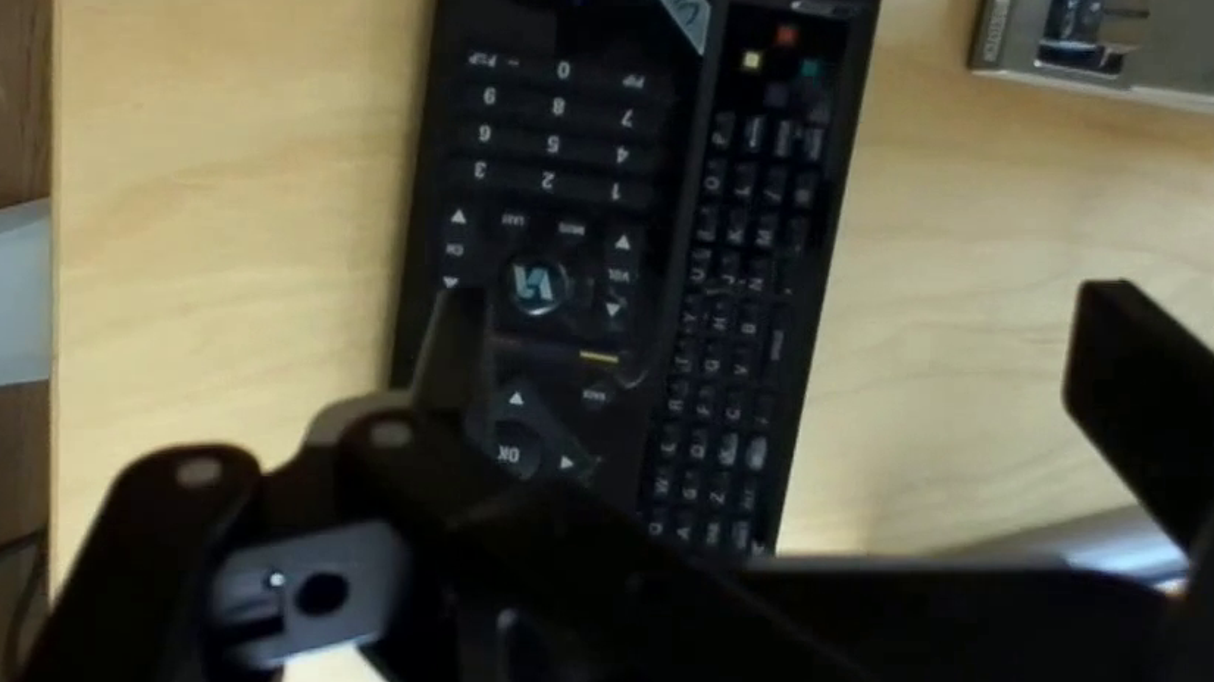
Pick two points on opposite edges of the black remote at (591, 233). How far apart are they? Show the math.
True span ~ 8.6 cm
Endpoints: (412, 206), (826, 270)
Apparent span = sqrt((826 - 412)**2 + (270 - 206)**2) = 419 px
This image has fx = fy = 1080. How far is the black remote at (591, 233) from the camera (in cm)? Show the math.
Depth = focal length * true span / apparent span = 1080 * 8.6 / 419 = 22.2 cm
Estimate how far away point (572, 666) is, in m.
0.084
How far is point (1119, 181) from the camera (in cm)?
28.8
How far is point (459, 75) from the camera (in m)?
0.213
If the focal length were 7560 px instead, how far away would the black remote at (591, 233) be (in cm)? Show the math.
Depth = focal length * true span / apparent span = 7560 * 8.6 / 419 = 155.2 cm
